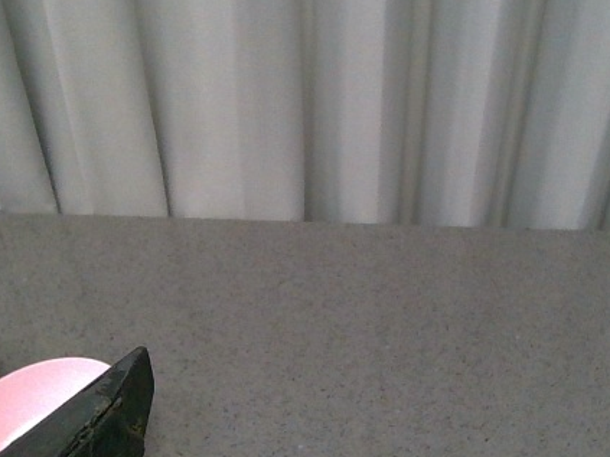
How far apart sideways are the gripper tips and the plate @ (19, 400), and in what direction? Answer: 24.2 centimetres to the left
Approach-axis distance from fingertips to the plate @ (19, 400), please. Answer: about 23.2 centimetres
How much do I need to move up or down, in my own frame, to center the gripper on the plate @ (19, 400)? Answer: 25.4 centimetres down
